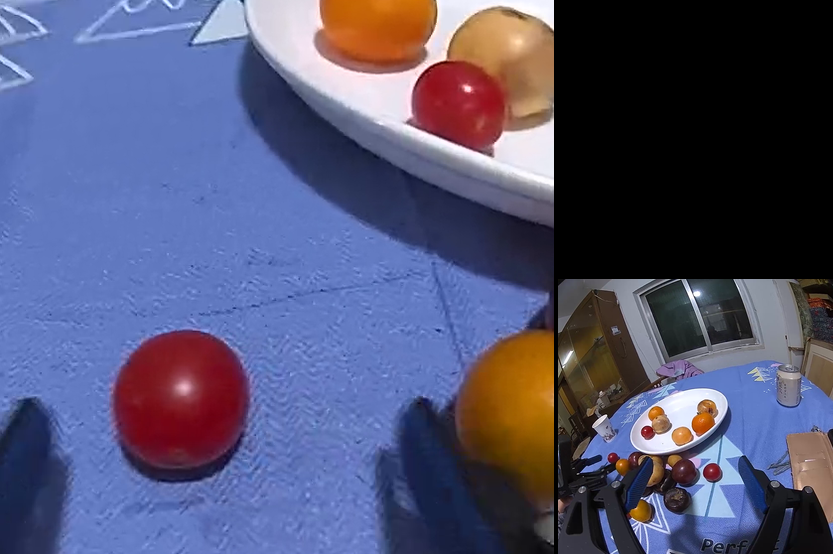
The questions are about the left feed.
More than 4 cm wide: is that true of the red tomato at 180,411? Yes or no? no
